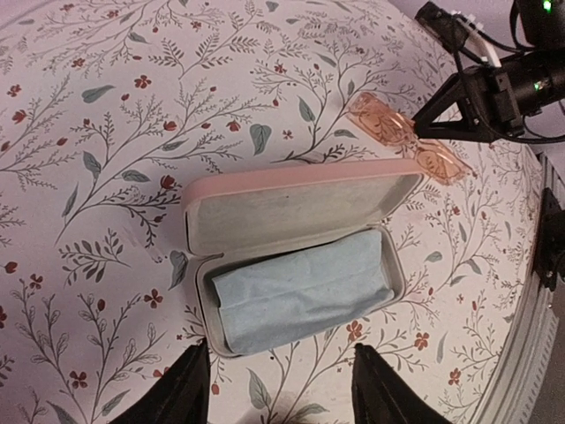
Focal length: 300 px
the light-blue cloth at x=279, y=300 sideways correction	0.1 centimeters left
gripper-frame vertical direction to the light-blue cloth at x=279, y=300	down
